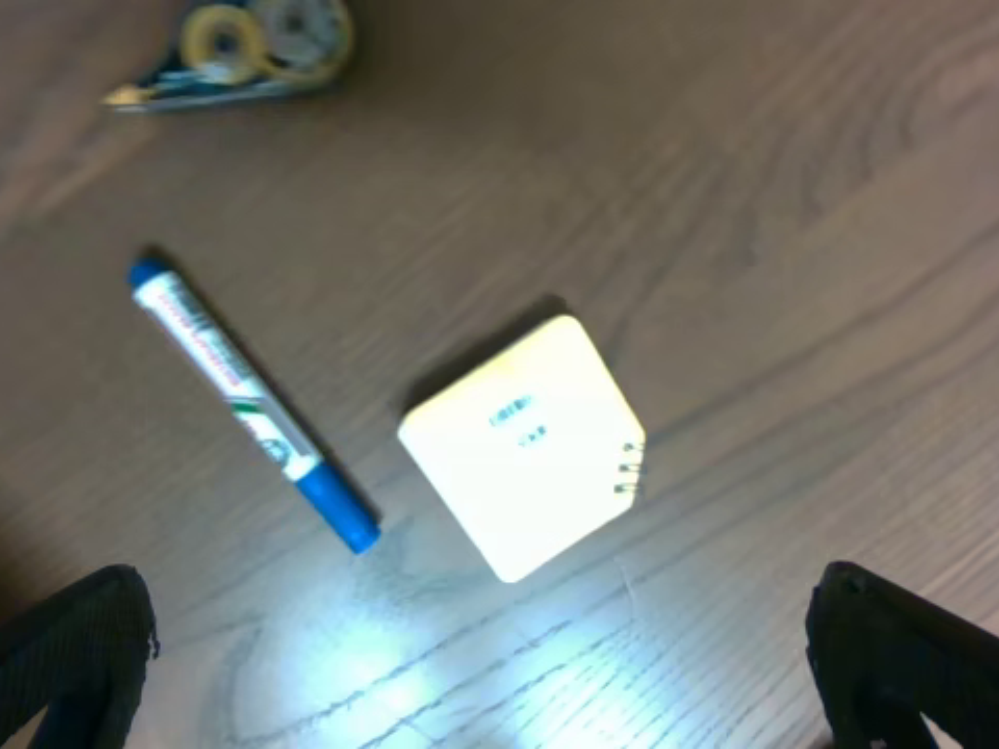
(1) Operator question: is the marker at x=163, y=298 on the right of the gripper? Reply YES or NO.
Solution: NO
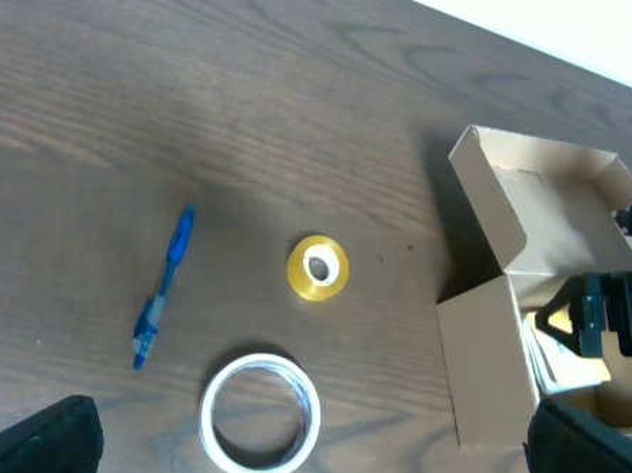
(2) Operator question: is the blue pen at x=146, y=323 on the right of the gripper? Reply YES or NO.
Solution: NO
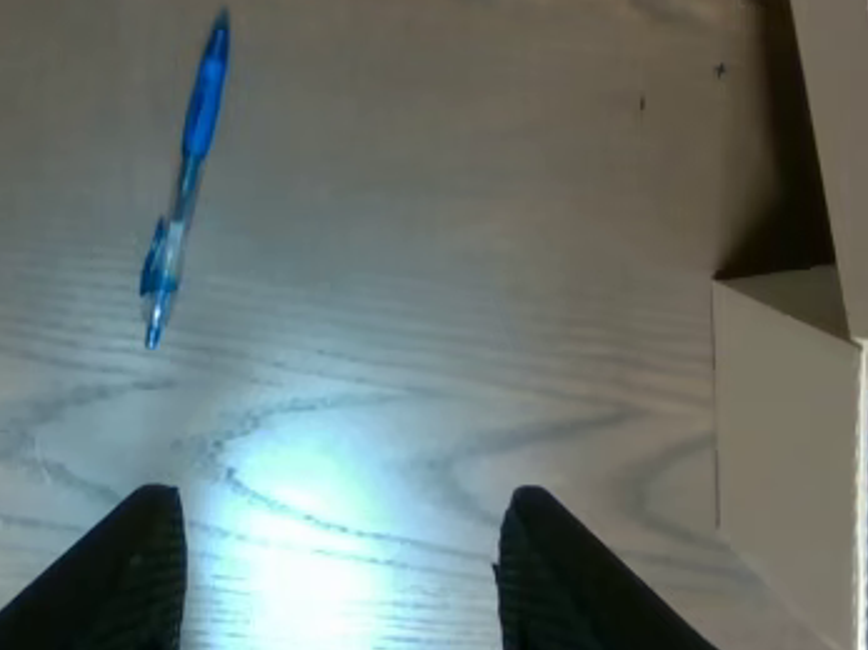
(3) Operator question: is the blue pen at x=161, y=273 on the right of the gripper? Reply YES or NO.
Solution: NO
